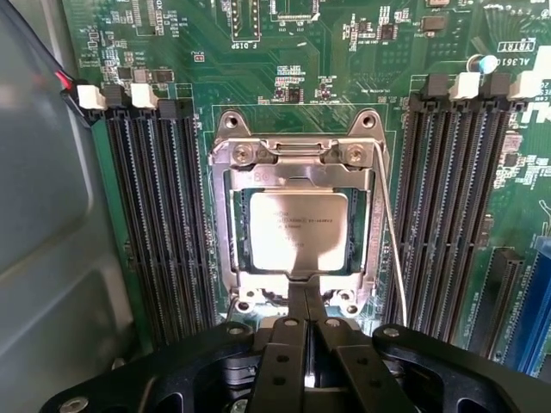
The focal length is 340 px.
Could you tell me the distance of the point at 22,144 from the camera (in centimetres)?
11.6

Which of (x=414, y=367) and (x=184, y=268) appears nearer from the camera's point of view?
(x=414, y=367)

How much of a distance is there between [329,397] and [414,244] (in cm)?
9.6

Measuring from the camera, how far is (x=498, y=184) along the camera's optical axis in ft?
0.478

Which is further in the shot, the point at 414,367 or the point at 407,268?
the point at 407,268

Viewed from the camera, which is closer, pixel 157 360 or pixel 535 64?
pixel 157 360

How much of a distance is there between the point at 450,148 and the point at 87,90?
0.467 ft

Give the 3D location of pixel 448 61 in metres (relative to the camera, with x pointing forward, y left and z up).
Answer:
(0.128, -0.066, 0.057)

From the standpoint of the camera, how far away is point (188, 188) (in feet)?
0.503

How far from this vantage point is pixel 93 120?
14.0 centimetres

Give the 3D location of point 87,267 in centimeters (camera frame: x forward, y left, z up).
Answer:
(15.4, 8.6, -2.6)

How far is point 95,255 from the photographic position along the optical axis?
15.9 cm

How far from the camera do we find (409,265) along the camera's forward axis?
160 millimetres

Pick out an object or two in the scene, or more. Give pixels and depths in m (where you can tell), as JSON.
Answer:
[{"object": "cpu", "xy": [297, 231], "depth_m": 0.152}, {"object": "metal-framed socket", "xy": [225, 225], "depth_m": 0.160}, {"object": "thin white wire", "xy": [389, 224]}]

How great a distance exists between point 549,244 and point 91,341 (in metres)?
0.216

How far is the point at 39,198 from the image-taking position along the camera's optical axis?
4.86 inches

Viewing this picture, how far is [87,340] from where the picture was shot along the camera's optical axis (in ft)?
0.512

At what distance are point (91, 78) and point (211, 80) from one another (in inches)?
2.01
